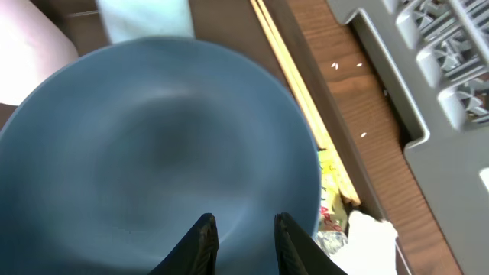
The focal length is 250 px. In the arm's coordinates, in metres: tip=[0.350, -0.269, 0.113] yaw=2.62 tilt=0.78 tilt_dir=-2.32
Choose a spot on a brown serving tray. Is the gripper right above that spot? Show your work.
Brown serving tray: pixel (226, 24)
Going straight down, the gripper lands at: (214, 220)
Gap right in the picture: about 0.004 m
Gap up in the picture: about 0.189 m
Picture right, in the arm's axes = (cos(yaw), sin(yaw)) = (cos(2.62), sin(2.62)) = (-0.867, 0.498)
Picture up, in the arm's axes = (-sin(yaw), cos(yaw)) = (-0.498, -0.867)
Move = gap right * picture right + gap up * picture up = 0.004 * (-0.867, 0.498) + 0.189 * (-0.498, -0.867) = (-0.098, -0.162) m
New position = tip + move = (0.350, -0.269) + (-0.098, -0.162) = (0.252, -0.431) m
Distance to move = sqrt((-0.098)^2 + (-0.162)^2) = 0.189 m
Lined up (within 0.02 m)? 0.189 >= 0.02, so no
